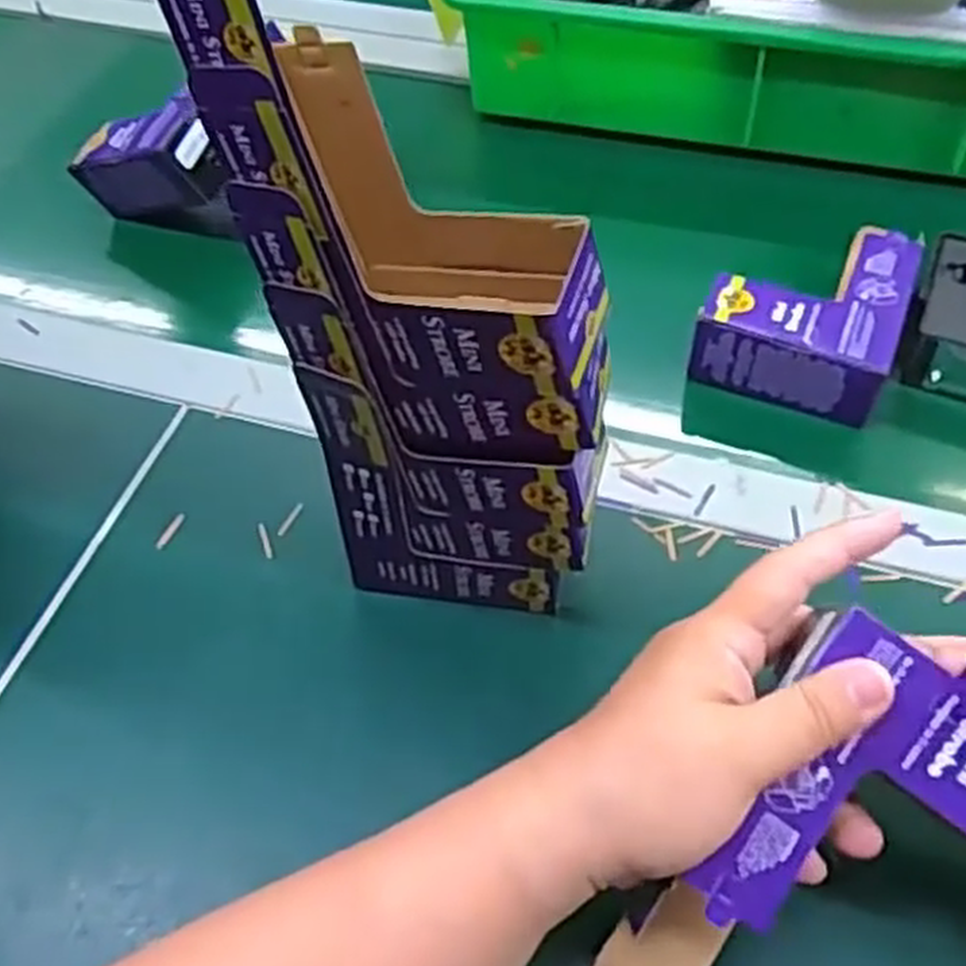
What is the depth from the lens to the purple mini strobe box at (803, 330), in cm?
55.1
